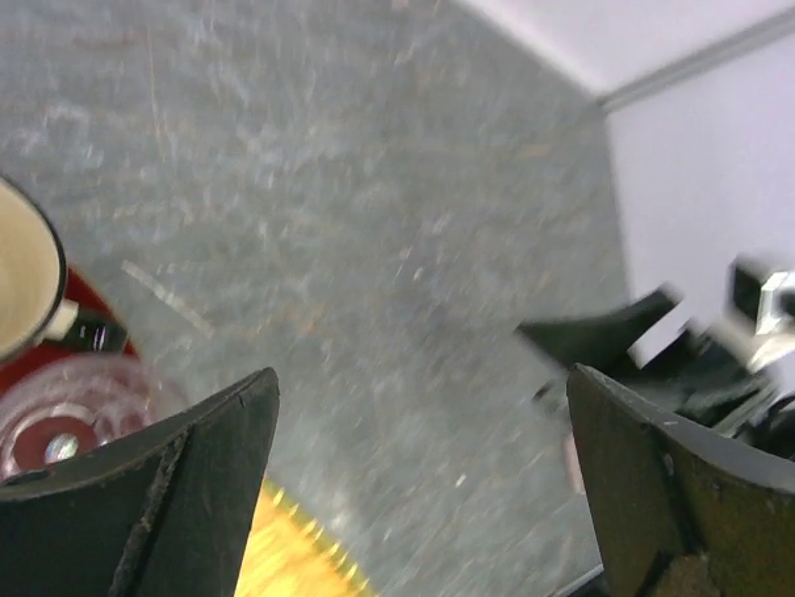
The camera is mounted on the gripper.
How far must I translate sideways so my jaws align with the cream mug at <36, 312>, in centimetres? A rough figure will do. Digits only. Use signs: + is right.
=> -16
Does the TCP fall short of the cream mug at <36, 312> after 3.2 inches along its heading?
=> no
